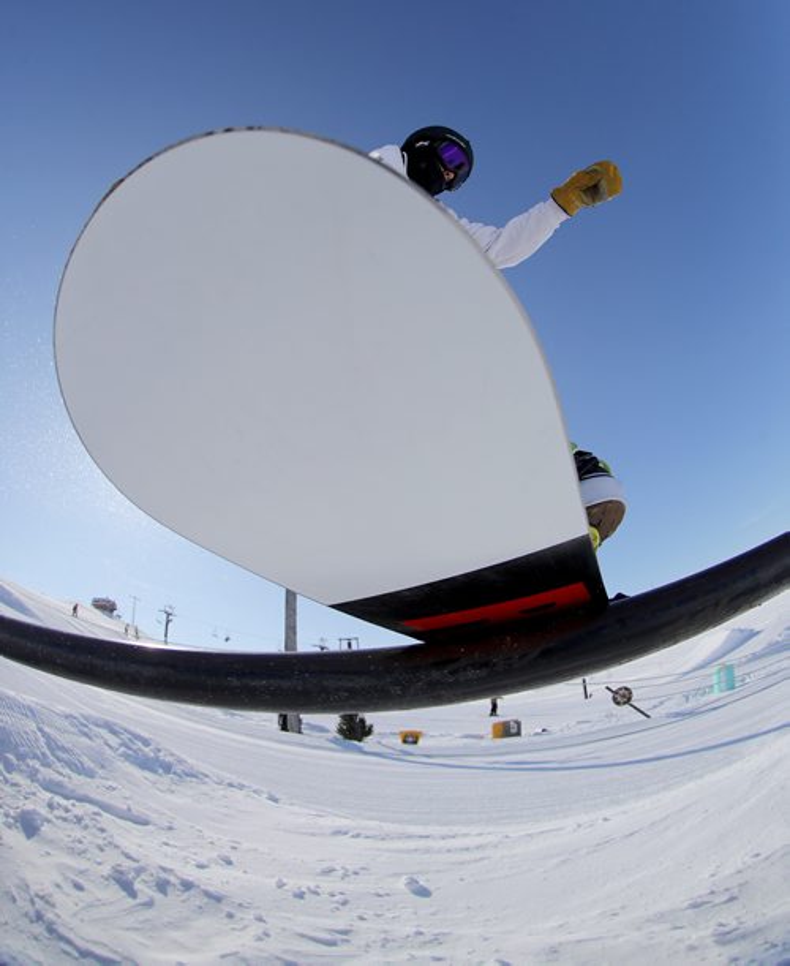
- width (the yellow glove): 0.12 metres
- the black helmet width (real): 0.23 metres
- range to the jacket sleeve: 2.38 metres
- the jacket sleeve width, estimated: 0.16 metres
